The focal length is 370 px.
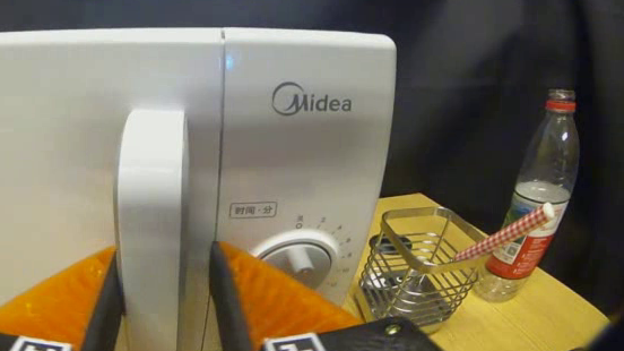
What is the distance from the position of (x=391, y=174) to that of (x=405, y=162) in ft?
0.102

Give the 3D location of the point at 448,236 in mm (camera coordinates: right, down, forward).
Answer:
(140, 73, 349)

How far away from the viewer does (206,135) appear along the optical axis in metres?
0.133

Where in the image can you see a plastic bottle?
(543, 189)

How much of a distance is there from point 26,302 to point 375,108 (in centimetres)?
15.2

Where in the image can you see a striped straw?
[503, 232]

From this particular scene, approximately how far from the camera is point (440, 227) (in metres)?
0.360

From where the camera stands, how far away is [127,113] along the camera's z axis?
0.391 feet

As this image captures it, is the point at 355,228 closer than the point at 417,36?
Yes

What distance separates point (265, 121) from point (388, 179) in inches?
19.30

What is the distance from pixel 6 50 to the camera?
0.305 ft

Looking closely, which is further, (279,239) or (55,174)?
(279,239)

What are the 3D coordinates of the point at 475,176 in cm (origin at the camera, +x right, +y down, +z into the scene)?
(30.7, 1.8, 63.8)

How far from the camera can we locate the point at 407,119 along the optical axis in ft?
1.828

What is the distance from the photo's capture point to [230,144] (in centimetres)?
13.8

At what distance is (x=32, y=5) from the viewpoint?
0.349 meters

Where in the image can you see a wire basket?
(418, 268)

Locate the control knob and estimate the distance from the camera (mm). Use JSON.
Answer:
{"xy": [299, 257], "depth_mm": 159}

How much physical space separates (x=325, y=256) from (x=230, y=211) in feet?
0.167

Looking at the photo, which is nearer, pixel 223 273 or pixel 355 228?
pixel 223 273

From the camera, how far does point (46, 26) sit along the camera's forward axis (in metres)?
0.368
